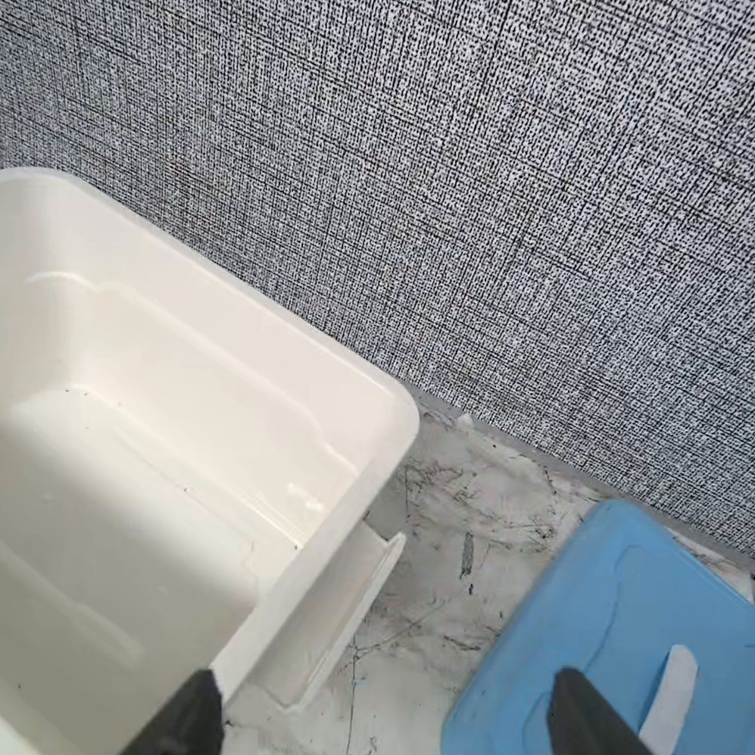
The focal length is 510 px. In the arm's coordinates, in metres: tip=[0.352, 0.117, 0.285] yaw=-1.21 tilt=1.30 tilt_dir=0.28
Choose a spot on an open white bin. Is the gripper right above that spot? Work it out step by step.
Open white bin: pixel (392, 412)
Where the gripper would land: below the picture
Error right in the picture ≈ 0.036 m
Error up in the picture ≈ 0.188 m
Picture right, in the arm's axes = (cos(yaw), sin(yaw)) = (cos(-1.21), sin(-1.21)) = (0.353, -0.936)
Picture up, in the arm's axes = (-sin(yaw), cos(yaw)) = (0.936, 0.353)
Move = error right * picture right + error up * picture up = 0.036 * (0.353, -0.936) + 0.188 * (0.936, 0.353) = (0.189, 0.033) m
New position = tip + move = (0.352, 0.117) + (0.189, 0.033) = (0.541, 0.150) m
Length of the move = sqrt(0.189^2 + 0.033^2) = 0.192 m
Lined up (within 0.02 m)? 0.192 >= 0.02, so no
